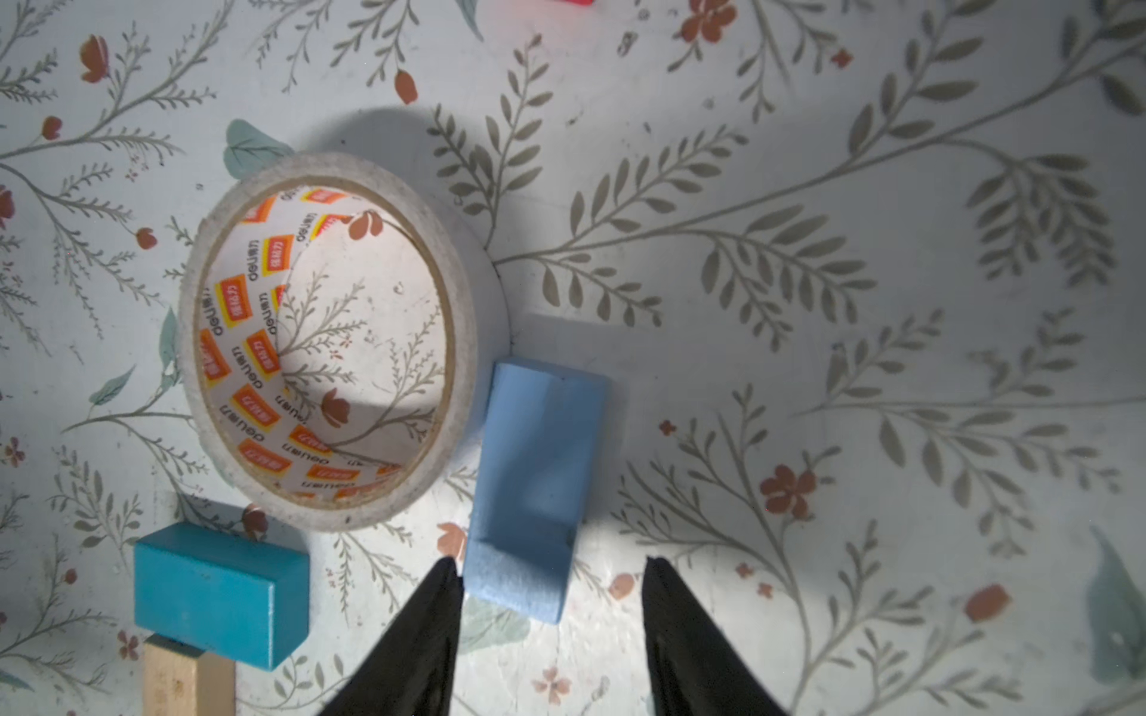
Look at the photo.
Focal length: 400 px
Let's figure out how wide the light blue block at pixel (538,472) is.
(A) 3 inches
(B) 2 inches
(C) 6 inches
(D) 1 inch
(D)
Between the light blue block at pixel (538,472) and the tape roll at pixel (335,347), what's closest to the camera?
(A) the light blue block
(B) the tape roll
(A)
